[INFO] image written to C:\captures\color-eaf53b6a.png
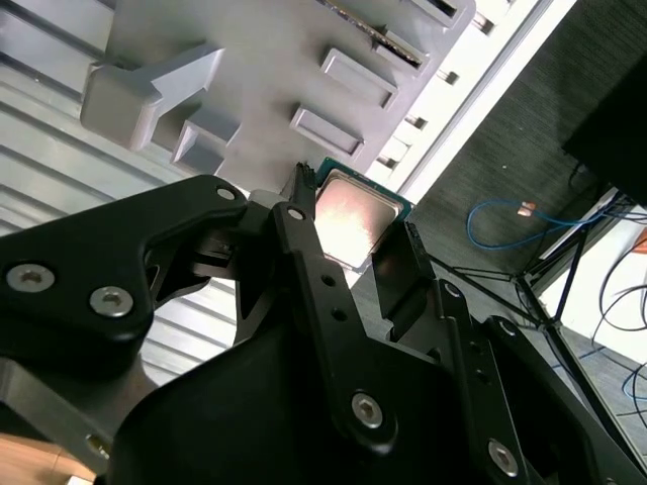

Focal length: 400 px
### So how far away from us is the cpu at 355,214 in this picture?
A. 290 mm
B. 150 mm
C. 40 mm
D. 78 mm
B. 150 mm

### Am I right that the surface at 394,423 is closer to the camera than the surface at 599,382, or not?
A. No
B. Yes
B. Yes

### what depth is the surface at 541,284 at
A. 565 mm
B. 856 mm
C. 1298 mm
C. 1298 mm

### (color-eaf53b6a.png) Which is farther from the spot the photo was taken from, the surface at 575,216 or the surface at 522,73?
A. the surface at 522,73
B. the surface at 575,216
B. the surface at 575,216

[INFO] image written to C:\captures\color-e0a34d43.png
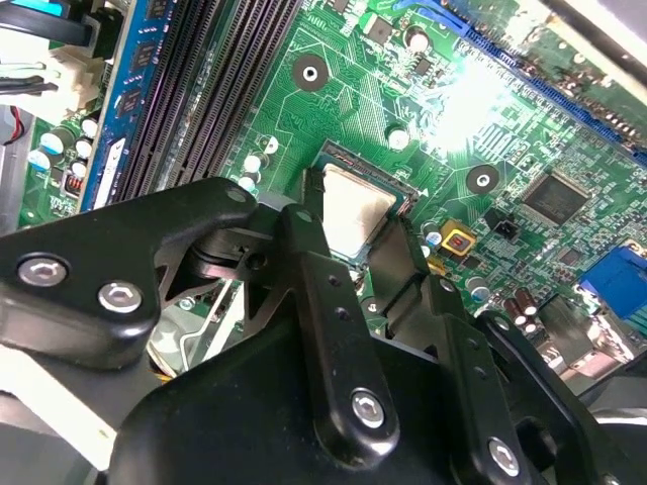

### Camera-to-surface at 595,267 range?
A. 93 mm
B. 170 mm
B. 170 mm

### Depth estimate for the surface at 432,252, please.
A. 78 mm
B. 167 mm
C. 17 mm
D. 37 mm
B. 167 mm

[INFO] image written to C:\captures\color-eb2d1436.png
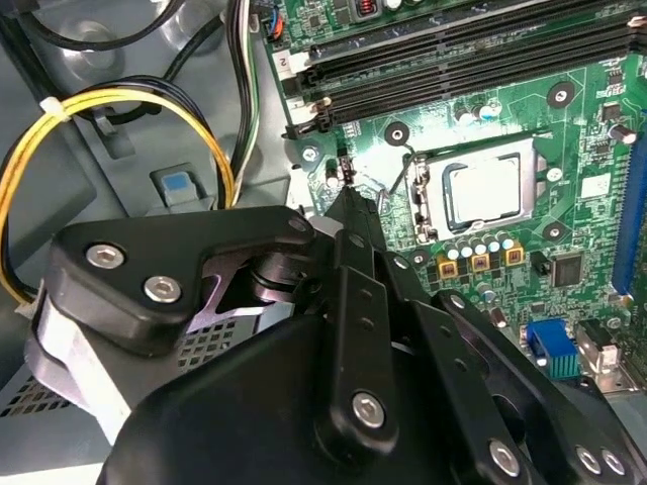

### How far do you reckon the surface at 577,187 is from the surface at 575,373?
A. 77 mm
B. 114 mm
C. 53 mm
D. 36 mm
B. 114 mm

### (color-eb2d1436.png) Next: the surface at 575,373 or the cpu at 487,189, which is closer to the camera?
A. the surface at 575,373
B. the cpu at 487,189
B. the cpu at 487,189

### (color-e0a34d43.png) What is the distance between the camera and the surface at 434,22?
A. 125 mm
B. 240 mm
A. 125 mm

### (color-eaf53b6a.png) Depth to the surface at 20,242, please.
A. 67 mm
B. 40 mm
A. 67 mm

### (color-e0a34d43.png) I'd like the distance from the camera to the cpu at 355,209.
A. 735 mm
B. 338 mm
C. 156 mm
C. 156 mm

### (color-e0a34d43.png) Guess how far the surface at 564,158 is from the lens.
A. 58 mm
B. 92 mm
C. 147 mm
C. 147 mm

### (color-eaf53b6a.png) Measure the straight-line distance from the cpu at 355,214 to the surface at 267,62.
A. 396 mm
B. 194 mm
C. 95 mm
B. 194 mm

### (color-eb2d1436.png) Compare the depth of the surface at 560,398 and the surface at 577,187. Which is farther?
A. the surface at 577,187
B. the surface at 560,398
A. the surface at 577,187

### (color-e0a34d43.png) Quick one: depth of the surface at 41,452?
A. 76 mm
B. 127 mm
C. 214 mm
C. 214 mm

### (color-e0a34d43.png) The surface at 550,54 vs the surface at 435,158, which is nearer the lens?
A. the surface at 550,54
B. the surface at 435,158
A. the surface at 550,54

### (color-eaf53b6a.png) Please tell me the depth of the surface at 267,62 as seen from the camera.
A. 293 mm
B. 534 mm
A. 293 mm

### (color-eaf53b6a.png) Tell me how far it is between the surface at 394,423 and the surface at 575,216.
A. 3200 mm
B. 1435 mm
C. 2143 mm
B. 1435 mm

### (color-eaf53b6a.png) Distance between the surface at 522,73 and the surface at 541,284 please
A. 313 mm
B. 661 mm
B. 661 mm

